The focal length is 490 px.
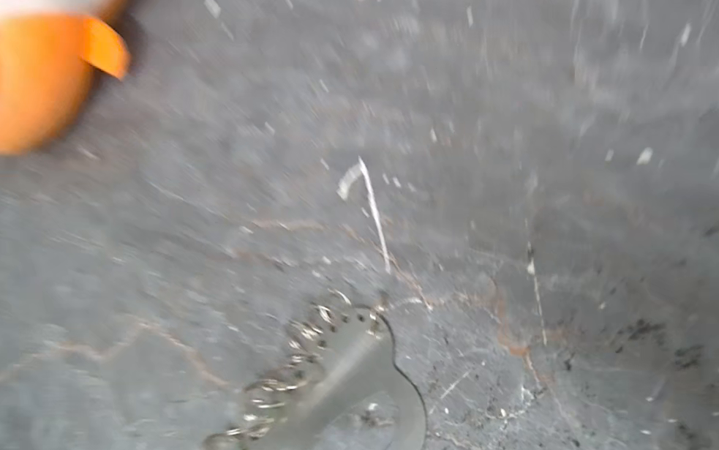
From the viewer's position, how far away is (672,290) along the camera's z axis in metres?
0.228

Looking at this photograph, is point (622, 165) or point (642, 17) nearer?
point (622, 165)

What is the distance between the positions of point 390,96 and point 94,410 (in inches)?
10.54

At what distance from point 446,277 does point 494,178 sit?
59 millimetres

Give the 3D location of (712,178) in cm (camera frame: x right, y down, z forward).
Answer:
(17.1, -2.1, 23.7)

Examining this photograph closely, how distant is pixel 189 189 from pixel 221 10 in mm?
147

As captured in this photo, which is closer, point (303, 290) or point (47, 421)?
point (303, 290)

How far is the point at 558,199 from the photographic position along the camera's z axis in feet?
0.850

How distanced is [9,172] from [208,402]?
0.289 m

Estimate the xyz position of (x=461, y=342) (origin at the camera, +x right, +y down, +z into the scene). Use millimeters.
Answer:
(52, 57, 253)

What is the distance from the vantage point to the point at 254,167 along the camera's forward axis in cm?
33.5

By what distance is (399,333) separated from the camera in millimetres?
266

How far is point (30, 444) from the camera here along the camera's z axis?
1.071 feet

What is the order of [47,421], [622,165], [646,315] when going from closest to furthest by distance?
1. [646,315]
2. [622,165]
3. [47,421]

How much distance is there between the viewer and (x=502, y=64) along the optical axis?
0.969ft

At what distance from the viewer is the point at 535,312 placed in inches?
9.65

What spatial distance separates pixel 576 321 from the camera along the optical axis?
23.8cm

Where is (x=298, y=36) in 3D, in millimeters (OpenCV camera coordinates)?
(-45, -129, 359)

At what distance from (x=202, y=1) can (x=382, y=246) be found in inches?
10.44

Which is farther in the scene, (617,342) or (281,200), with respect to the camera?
(281,200)

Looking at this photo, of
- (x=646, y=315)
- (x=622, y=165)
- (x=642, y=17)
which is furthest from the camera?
(x=642, y=17)

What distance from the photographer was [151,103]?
39.1 centimetres

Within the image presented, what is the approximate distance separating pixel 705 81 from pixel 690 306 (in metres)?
0.111
